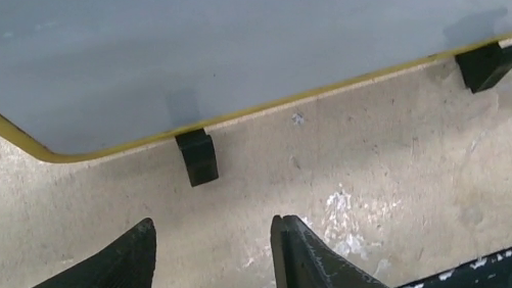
fingertip distance (the whiteboard located at (128,19)) ... 0.075 m.
